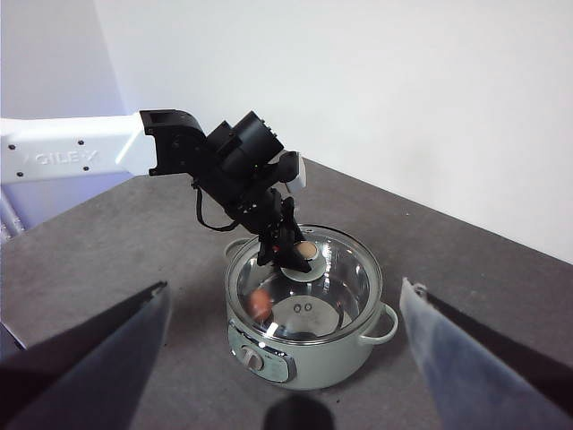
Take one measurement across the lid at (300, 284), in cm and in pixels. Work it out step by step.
Real size ≈ 23.4 cm
Opposite edges: (226, 284), (380, 284)
Size in pixels = 380 - 226 = 154 px
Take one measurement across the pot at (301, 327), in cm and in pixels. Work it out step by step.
Real size ≈ 23.0 cm
Opposite edges: (229, 325), (381, 290)
Size in pixels = sqrt((381 - 229)^2 + (325 - 290)^2) = 156 px
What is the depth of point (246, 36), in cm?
102.3
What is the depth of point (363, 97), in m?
0.92
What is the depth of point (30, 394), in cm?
6.7
